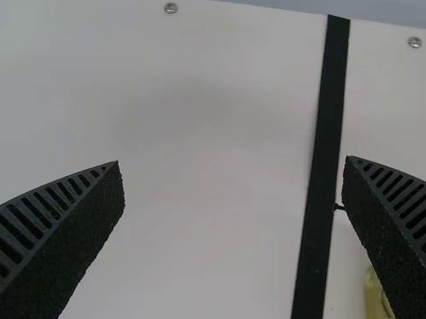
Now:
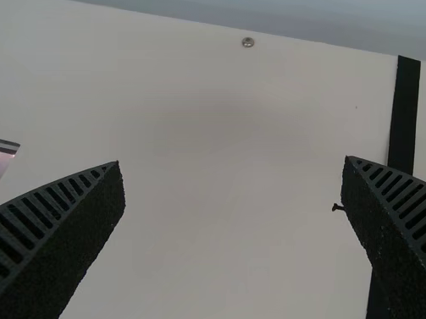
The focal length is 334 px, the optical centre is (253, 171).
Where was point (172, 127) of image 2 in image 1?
[91, 105]
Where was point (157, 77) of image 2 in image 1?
[73, 52]
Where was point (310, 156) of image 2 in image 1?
[237, 126]
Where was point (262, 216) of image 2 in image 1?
[190, 191]
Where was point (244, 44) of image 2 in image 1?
[167, 10]
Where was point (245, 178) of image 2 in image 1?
[170, 154]
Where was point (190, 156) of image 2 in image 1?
[113, 135]
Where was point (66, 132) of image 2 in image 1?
out of view
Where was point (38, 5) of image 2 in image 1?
out of view
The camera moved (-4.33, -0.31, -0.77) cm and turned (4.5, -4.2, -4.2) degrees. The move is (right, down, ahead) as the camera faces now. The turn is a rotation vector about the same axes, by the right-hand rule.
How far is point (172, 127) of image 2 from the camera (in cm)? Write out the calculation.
In image 1: (91, 105)
Lens distortion: small
Without the rotation = (91, 105) rotated by (-4.5, 4.2, 4.2) degrees = (126, 123)
Shift in x = 126 − 172 = -46 px
Pixels from centre = 126 − 253 = -127 px
Depth = (focal length × move right − pixels from centre × move ahead) ÷ shift = (334 × (-4.33) − (-127) × (-0.77)) ÷ (-46) = (-1446.22 − 97.79) ÷ (-46) = -1544.01 ÷ (-46) = 33.6 cm
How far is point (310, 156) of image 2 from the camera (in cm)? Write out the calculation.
In image 1: (237, 126)
Lens distortion: small
Without the rotation = (237, 126) rotated by (-4.5, 4.2, 4.2) degrees = (264, 152)
Shift in x = 264 − 310 = -46 px
Pixels from centre = 264 − 253 = 11 px
Depth = (focal length × move right − pixels from centre × move ahead) ÷ shift = (334 × (-4.33) − 11 × (-0.77)) ÷ (-46) = (-1446.22 − (-8.47)) ÷ (-46) = -1437.75 ÷ (-46) = 31.3 cm
